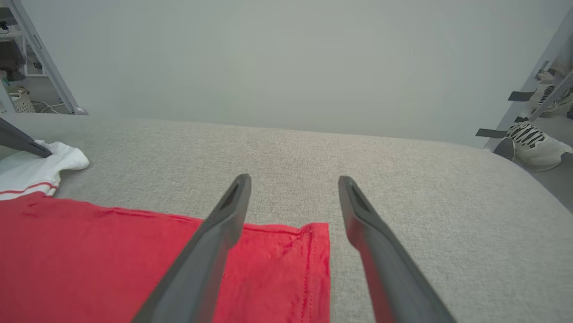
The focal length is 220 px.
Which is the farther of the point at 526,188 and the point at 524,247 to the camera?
the point at 526,188

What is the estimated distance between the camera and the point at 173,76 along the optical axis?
56.0 centimetres

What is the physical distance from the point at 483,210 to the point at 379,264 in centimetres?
23.9

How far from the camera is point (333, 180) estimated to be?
0.25m

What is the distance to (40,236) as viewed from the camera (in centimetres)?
18.2

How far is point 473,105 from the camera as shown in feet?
1.56

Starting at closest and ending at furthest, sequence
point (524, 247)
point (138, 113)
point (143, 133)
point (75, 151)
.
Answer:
point (524, 247) < point (75, 151) < point (143, 133) < point (138, 113)

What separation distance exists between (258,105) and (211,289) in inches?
21.10

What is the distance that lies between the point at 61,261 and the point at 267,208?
0.17 m

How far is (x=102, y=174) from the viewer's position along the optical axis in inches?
9.76

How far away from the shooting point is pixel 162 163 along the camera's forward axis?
0.874ft

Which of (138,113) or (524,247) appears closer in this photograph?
(524,247)

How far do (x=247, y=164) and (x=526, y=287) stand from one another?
0.28m

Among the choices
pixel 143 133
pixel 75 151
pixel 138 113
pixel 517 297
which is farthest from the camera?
pixel 138 113

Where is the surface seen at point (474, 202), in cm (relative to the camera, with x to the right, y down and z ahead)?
(20.3, 4.5, 23.1)

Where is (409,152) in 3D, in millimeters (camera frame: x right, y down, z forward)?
(176, -11, 310)

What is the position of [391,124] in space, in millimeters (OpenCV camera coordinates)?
(260, -87, 536)

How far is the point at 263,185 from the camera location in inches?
9.41

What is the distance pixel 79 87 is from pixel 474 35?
1013 millimetres

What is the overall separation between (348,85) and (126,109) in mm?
649

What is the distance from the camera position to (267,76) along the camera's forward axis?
51.7 cm

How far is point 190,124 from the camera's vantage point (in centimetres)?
37.6

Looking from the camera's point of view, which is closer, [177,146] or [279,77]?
[177,146]
